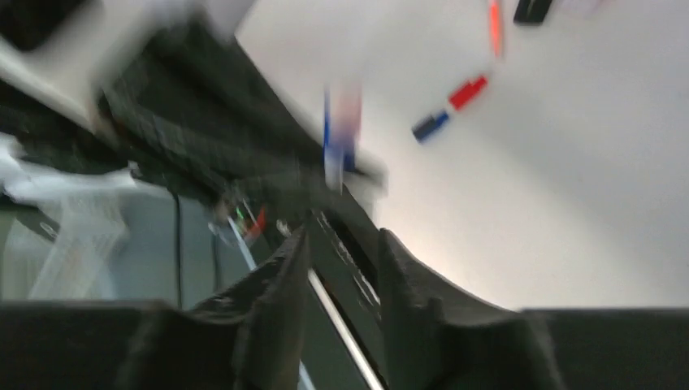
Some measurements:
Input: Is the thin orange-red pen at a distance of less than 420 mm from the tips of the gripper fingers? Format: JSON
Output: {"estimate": true}
